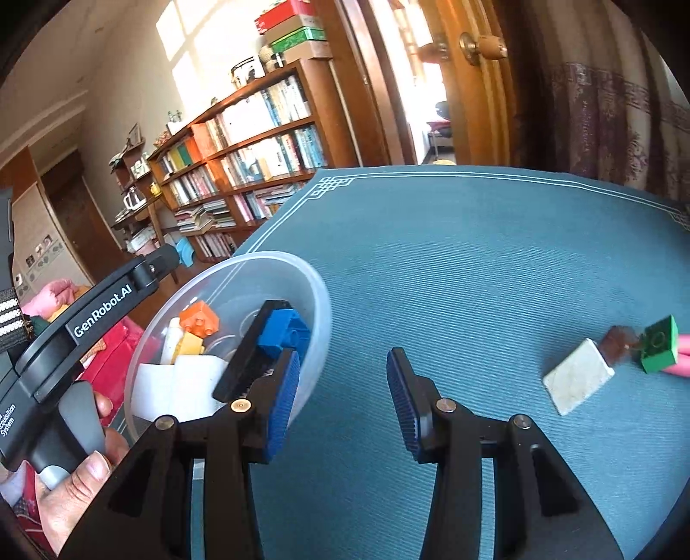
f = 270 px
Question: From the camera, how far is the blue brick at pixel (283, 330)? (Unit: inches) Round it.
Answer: I'd say 7in.

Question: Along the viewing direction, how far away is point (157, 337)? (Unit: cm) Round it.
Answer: That's 24cm.

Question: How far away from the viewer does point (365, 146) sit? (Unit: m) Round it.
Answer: Close to 1.12m.

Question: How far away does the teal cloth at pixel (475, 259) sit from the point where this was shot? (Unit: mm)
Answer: The teal cloth at pixel (475, 259) sits about 217mm away.

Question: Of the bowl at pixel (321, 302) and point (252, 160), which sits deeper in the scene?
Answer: Point (252, 160) is further.

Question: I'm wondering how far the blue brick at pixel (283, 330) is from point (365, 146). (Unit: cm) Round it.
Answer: I'd say 118cm.

